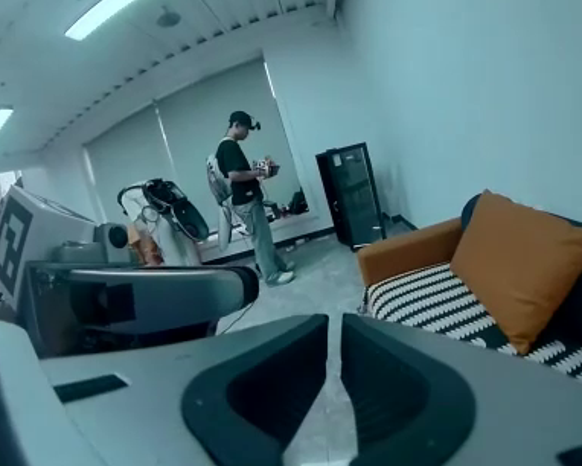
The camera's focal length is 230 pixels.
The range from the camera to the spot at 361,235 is 221.3 centimeters.
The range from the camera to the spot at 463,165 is 95.6 centimeters.
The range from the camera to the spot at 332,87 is 238.2 centimeters.
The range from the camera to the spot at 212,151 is 302.9 centimeters.
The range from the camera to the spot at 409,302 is 84.6 centimeters.
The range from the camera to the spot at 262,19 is 221.7 centimeters.
